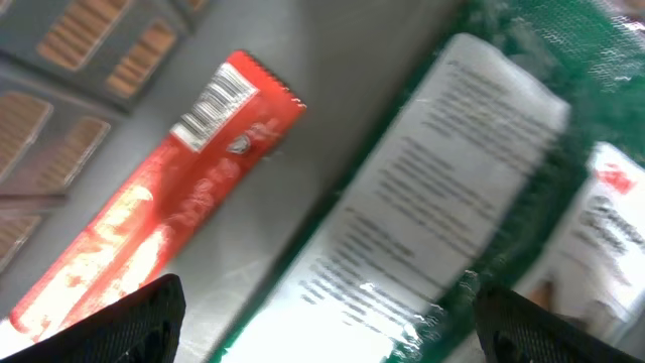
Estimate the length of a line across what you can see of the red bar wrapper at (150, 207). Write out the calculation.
Real size ~ 2.9 cm
Opposite edges: (123, 184), (188, 239)
Size in pixels = sqrt((188 - 123)**2 + (239 - 184)**2) = 85 px
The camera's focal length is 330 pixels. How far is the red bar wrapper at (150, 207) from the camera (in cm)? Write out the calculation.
Depth = focal length * real size / size in pixels = 330 * 2.9 / 85 = 11.3 cm
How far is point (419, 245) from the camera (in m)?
0.12
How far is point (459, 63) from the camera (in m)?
0.12
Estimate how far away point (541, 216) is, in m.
0.12
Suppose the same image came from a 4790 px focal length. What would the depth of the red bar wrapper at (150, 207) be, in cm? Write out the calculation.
Depth = focal length * real size / size in pixels = 4790 * 2.9 / 85 = 163.4 cm
